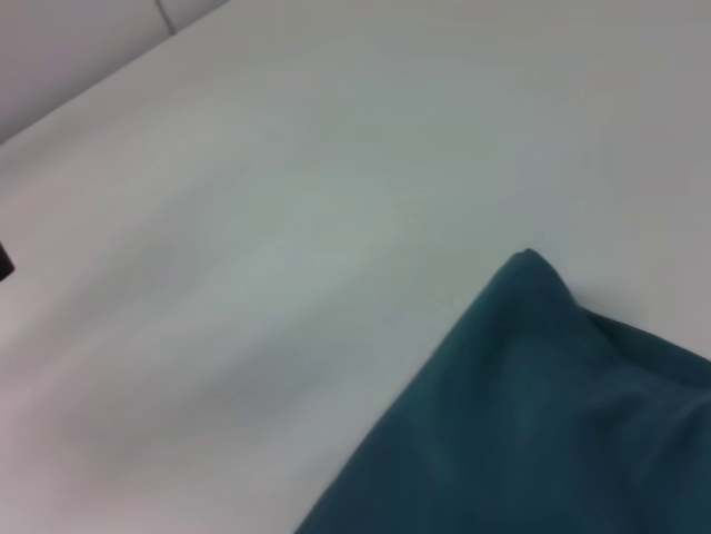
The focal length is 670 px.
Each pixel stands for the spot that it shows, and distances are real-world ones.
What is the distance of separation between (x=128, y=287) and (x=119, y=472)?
0.14 m

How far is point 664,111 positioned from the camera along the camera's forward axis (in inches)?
16.14

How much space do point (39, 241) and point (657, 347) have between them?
0.45 meters

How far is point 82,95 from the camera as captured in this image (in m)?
0.68

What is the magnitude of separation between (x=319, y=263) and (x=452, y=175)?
103 mm

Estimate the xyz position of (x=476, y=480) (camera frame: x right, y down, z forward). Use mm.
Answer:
(49, 90, 292)

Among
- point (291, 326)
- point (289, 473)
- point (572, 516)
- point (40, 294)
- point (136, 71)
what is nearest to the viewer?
point (572, 516)

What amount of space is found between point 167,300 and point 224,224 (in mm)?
69

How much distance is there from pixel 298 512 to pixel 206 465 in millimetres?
61

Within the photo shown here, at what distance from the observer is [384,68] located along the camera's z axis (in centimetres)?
54.2

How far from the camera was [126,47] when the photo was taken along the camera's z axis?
703mm

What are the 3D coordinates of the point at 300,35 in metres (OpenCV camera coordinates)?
(-0.057, -0.217, 0.624)

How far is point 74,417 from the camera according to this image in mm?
395

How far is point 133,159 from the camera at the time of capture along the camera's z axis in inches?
22.38

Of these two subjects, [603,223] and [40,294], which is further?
[40,294]

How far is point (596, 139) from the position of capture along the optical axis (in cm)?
41.2

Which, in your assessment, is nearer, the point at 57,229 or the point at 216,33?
the point at 57,229

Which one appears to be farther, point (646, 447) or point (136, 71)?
point (136, 71)

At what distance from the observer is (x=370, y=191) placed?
44.7 centimetres

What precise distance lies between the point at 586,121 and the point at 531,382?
7.60 inches

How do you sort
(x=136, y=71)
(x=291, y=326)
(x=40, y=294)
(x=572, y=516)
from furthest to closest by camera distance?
(x=136, y=71)
(x=40, y=294)
(x=291, y=326)
(x=572, y=516)

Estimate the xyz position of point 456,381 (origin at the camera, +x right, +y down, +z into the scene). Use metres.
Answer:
(0.045, 0.053, 0.324)

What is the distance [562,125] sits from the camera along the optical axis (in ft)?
1.41
